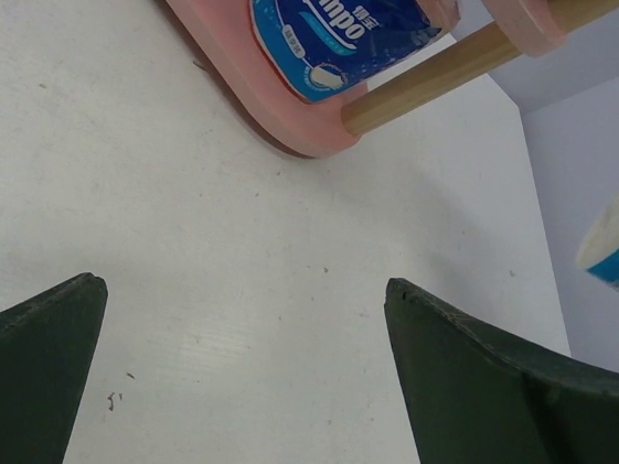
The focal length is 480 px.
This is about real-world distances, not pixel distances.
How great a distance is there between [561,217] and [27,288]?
0.886 m

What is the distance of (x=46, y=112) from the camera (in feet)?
0.810

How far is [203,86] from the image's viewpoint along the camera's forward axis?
342 millimetres

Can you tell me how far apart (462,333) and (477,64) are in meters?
0.292

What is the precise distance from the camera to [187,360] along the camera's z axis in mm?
271

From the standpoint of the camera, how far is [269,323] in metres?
0.328

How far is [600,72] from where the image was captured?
0.887 metres

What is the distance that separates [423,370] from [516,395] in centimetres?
4.2

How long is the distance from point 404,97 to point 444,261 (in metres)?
0.228

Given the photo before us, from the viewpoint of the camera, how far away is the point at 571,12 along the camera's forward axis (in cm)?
31.1

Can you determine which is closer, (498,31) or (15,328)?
(15,328)

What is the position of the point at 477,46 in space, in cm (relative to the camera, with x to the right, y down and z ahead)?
(11.3, -12.6, 33.7)

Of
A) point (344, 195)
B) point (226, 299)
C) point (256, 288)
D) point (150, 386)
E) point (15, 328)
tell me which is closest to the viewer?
point (15, 328)

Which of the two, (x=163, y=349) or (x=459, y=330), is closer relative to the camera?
(x=459, y=330)

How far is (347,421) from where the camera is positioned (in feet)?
1.177

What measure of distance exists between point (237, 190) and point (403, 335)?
0.227 metres

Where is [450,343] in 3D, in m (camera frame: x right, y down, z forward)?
(0.029, 0.023, 0.102)

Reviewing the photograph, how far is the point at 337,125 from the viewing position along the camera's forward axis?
0.409m

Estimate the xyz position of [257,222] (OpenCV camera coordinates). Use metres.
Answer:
(-0.038, -0.007, 0.346)

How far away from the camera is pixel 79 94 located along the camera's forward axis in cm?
26.5

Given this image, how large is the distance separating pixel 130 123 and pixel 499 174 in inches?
24.57

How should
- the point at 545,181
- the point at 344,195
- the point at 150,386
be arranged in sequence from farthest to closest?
the point at 545,181 → the point at 344,195 → the point at 150,386
